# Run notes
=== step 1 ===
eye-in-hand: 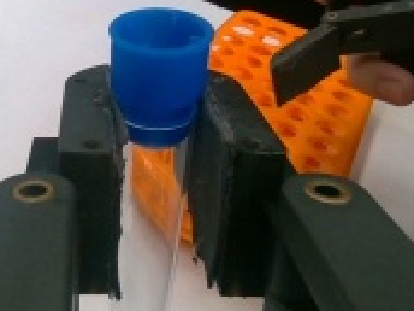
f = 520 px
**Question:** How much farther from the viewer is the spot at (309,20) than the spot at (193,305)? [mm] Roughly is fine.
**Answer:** The offset in depth of the spot at (309,20) relative to the spot at (193,305) is 868 mm.

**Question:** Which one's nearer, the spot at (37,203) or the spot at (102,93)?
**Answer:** In this photo, of the spot at (37,203) and the spot at (102,93), the one closer to the camera is the spot at (37,203).

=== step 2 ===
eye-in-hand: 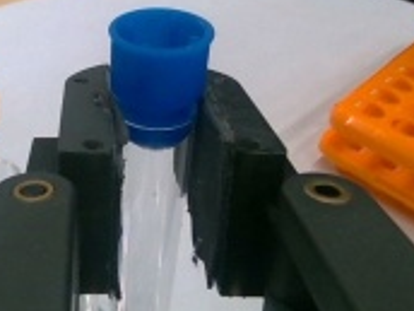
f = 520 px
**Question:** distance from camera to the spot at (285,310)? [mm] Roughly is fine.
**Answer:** The spot at (285,310) sits 83 mm from the camera.

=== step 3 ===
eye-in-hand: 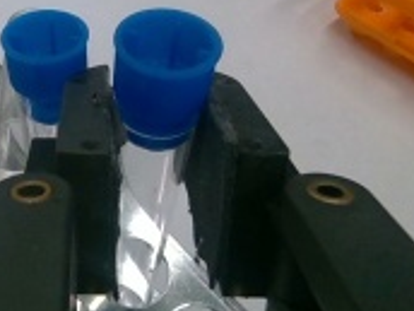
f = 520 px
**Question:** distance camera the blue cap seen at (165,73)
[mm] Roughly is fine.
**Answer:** In camera coordinates, the blue cap seen at (165,73) has a depth of 86 mm.

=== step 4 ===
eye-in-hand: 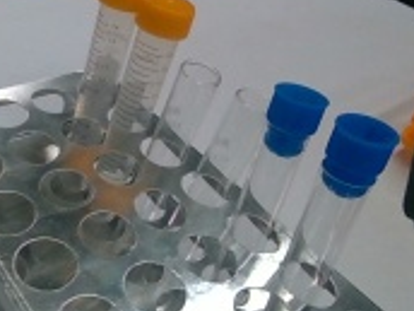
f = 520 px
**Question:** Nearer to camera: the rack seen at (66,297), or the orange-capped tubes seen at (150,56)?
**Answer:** Of the rack seen at (66,297) and the orange-capped tubes seen at (150,56), the one in front from the camera's view is the rack.

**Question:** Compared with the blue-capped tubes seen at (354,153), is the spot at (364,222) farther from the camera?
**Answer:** Yes

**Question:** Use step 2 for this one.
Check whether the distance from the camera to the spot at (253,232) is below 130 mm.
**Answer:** Yes

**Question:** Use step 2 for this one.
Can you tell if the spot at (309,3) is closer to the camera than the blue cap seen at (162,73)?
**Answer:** No

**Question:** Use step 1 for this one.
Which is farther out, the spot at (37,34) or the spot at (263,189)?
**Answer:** Comparing how far the spot at (37,34) and the spot at (263,189) are from the camera, the farther is the spot at (37,34).

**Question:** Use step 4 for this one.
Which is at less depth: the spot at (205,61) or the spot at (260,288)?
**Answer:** When the spot at (205,61) and the spot at (260,288) are compared by distance to the camera, the closer is the spot at (260,288).

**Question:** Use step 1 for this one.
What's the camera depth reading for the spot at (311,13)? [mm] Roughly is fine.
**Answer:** The depth at the spot at (311,13) is 1138 mm.

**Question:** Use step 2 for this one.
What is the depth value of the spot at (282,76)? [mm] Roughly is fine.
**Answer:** Along the camera's viewing axis, the spot at (282,76) is 454 mm out.

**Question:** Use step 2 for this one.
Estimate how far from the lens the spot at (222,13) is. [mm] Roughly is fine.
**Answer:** The depth of the spot at (222,13) is 529 mm.

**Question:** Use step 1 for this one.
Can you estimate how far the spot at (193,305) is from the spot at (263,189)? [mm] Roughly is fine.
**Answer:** The actual distance between the spot at (263,189) and the spot at (193,305) is close to 207 mm.

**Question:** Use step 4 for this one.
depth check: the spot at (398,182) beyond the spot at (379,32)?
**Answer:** No

